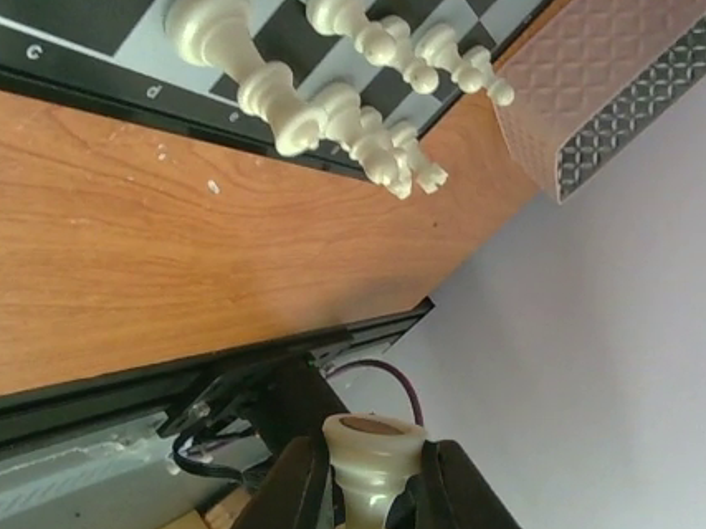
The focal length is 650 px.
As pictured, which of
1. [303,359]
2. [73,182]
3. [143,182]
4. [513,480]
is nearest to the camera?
[73,182]

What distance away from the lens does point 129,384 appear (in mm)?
334

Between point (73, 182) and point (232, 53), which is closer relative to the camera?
point (232, 53)

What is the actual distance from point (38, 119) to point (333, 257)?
240 mm

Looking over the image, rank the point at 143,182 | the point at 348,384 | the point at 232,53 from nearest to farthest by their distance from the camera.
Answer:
the point at 232,53, the point at 143,182, the point at 348,384

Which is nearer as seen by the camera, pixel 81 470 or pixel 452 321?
pixel 81 470

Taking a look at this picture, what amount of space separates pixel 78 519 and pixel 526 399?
46.6 cm

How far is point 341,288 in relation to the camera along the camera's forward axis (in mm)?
451

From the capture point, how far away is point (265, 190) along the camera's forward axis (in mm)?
260

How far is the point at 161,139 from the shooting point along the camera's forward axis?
0.626ft

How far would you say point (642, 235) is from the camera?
2.192ft

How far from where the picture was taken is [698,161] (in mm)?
646

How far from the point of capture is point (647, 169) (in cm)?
66.4

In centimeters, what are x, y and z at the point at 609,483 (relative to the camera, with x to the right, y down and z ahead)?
(27.3, 23.3, 68.8)

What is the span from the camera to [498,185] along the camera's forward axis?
0.521 meters

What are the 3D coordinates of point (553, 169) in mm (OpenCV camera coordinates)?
(111, -53, 355)

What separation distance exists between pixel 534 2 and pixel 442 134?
0.105 metres

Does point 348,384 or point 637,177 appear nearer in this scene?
point 637,177

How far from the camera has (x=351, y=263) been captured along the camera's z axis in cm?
41.9

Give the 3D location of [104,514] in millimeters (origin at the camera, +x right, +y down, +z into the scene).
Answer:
(-190, 191, 503)

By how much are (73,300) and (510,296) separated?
56.4 cm

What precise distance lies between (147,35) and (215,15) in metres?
0.015

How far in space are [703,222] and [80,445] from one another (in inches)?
23.63
